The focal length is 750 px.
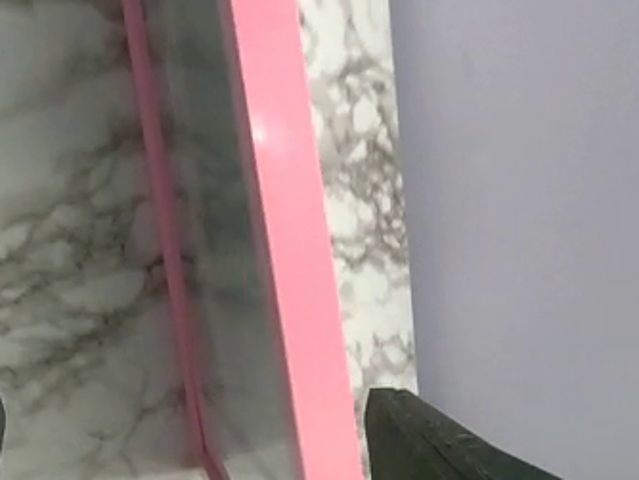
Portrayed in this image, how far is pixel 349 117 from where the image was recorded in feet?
2.60

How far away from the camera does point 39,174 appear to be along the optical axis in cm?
47.0

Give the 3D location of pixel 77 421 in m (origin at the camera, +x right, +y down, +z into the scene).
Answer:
(-0.162, 0.121, 0.478)

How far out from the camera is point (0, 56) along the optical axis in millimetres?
454

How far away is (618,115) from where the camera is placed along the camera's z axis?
0.78 meters

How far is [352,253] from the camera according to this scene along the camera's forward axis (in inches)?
30.67

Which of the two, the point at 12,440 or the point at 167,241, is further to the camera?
the point at 167,241

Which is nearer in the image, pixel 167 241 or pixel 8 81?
pixel 8 81

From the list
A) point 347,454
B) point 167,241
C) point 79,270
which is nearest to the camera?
point 347,454

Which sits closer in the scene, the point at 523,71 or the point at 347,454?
the point at 347,454

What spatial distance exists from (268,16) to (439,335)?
0.70 metres

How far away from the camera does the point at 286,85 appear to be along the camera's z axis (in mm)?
243

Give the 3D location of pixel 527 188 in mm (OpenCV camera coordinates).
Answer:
(216, -52, 832)

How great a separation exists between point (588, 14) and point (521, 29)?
6.5cm

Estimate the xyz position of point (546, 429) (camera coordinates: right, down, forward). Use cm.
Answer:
(24.5, 20.8, 83.7)

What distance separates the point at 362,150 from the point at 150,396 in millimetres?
384

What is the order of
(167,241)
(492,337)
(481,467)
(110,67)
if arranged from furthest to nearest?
(492,337) > (167,241) > (110,67) > (481,467)

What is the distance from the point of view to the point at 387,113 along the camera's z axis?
85.8 cm

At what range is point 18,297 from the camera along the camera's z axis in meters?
0.45

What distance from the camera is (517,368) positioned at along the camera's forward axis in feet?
2.79

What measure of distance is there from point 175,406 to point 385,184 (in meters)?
0.39

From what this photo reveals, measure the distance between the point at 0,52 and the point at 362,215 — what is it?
432 millimetres

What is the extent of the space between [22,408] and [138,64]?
0.26 metres
